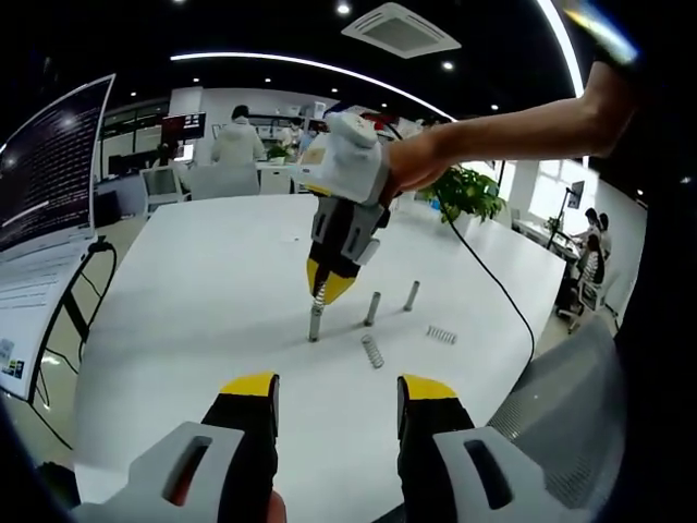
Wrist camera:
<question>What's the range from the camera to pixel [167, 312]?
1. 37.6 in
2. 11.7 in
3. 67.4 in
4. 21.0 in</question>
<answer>2.</answer>
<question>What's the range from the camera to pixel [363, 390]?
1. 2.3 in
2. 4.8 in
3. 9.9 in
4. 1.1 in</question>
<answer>3.</answer>
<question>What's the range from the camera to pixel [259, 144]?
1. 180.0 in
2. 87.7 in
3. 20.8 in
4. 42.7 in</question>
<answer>2.</answer>
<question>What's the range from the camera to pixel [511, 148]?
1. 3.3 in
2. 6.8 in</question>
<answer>2.</answer>
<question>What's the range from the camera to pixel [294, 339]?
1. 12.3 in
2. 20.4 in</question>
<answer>1.</answer>
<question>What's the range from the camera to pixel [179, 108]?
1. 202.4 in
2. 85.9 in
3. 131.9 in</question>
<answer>3.</answer>
